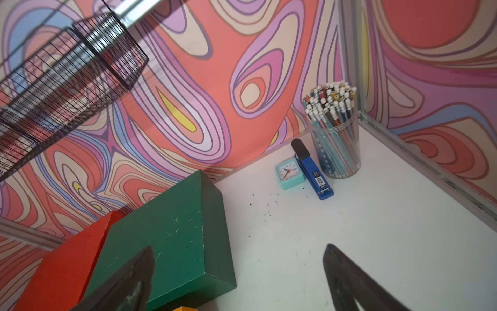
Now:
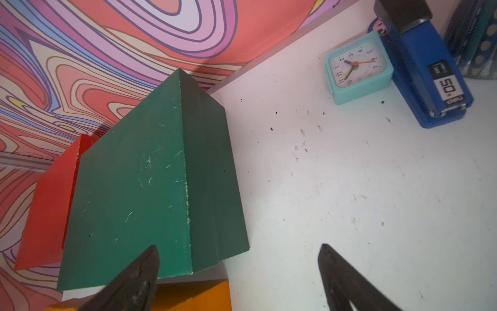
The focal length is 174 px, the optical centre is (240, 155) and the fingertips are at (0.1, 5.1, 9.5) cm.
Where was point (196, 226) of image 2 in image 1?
[208, 249]
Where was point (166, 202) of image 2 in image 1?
[188, 239]
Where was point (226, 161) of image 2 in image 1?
[222, 224]
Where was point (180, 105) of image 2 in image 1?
[199, 187]
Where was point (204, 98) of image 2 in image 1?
[211, 186]
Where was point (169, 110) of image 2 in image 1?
[192, 190]
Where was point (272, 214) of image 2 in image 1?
[251, 258]
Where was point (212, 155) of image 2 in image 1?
[215, 217]
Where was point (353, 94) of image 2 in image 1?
[289, 184]
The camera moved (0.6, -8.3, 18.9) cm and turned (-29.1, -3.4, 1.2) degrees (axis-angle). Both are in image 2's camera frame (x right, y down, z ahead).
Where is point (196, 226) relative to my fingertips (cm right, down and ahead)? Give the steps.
Same point in image 1: (208, 249)
Lens distortion: small
Without the rotation = (208, 249) rotated by (29.1, 3.4, -1.2) degrees = (223, 153)
Disparity in y = 153 - 226 = -73 px
Pixels from centre = 153 - 155 = -2 px
Depth = (focal length × move down - pixels from centre × move ahead) / disparity = (174 × (-8.3) - (-2) × 18.9) / (-73) = (-1444.2 - (-37.8)) / (-73) = -1406.4 / (-73) = 19.3 cm
Right of the camera ≈ -4.8 cm
Down from the camera ≈ 7.3 cm
From the fingertips = (right, down, depth) - fingertips = (-4.8, 7.3, 19.3) - (0.1, 5.1, 9.5) = (-4.9, 2.2, 9.8) cm
Would the fingertips close on that exact spot? no
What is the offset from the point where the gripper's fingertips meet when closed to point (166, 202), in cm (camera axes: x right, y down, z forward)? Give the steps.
Same point in image 1: (188, 239)
Lens distortion: small, but non-square pixels can throw off triangulation
Depth by eye ≈ 20.7 cm
Right of the camera ≈ -8.8 cm
Down from the camera ≈ 5.2 cm
From the fingertips = (right, down, depth) - fingertips = (-8.8, 5.2, 20.7) - (0.1, 5.1, 9.5) = (-8.9, 0.1, 11.2) cm
Would the fingertips close on that exact spot? no
